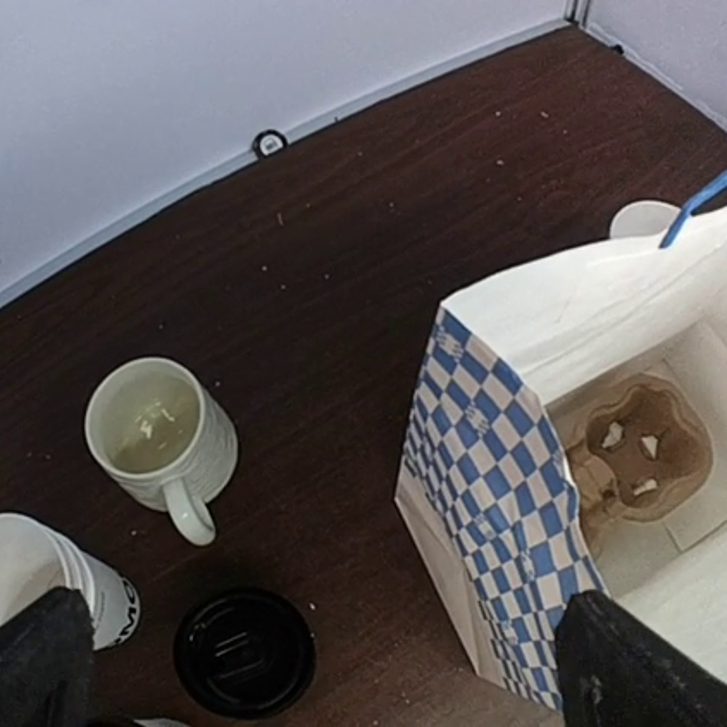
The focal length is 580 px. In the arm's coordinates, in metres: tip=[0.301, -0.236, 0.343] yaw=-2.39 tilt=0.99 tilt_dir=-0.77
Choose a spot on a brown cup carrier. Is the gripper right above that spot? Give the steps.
Brown cup carrier: pixel (643, 459)
Going straight down, the gripper lands at: (361, 650)
Offset right in the image ≈ 0.231 m
Offset up in the image ≈ 0.128 m
Image right, in the arm's axes = (cos(yaw), sin(yaw)) = (cos(-2.39), sin(-2.39)) = (-0.731, -0.683)
Image up, in the arm's axes = (-sin(yaw), cos(yaw)) = (0.683, -0.731)
Move = offset right · image right + offset up · image up = 0.231 · (-0.731, -0.683) + 0.128 · (0.683, -0.731) = (-0.081, -0.251) m
Target = tip + move = (0.301, -0.236) + (-0.081, -0.251) = (0.220, -0.487) m
Distance to move = √((-0.081)² + (-0.251)²) = 0.264 m
Lined up (within 0.02 m)? 0.264 ≥ 0.02, so no
